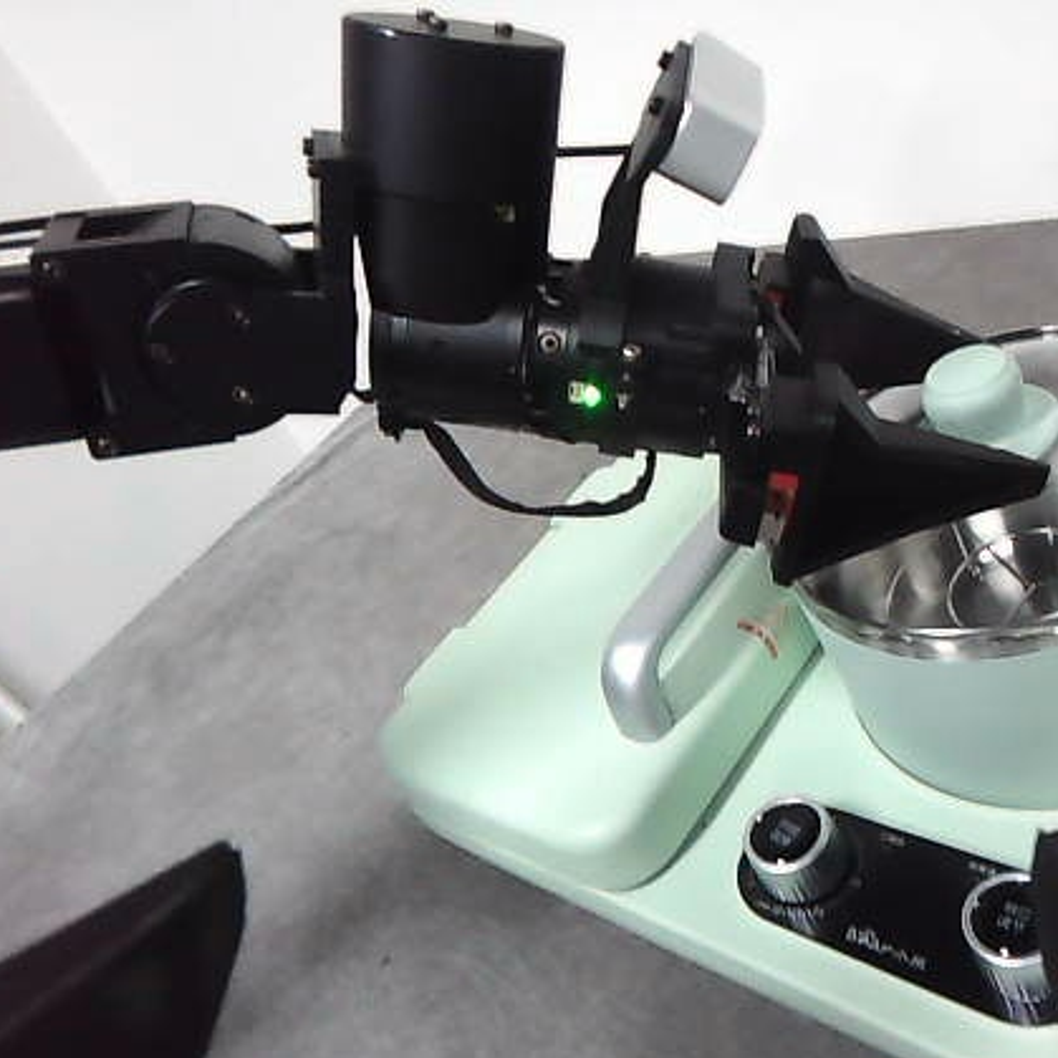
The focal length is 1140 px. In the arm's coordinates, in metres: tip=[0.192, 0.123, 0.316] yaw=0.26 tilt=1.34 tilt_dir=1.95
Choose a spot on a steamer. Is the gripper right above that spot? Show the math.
Steamer: pixel (1046, 685)
Spot straight below the gripper: below the image
Offset right in the image ≈ 0.055 m
Offset up in the image ≈ 0.180 m
Image right, in the arm's axes = (cos(yaw), sin(yaw)) = (cos(0.26), sin(0.26)) = (0.966, 0.257)
Image up, in the arm's axes = (-sin(yaw), cos(yaw)) = (-0.257, 0.966)
Move = offset right × image right + offset up × image up = 0.055 × (0.966, 0.257) + 0.180 × (-0.257, 0.966) = (0.007, 0.188) m
Goal = tip + move = (0.192, 0.123) + (0.007, 0.188) = (0.199, 0.311) m
Length of the move = √(0.007² + 0.188²) = 0.188 m
Lined up (within 0.02 m)? 0.188 ≥ 0.02, so no
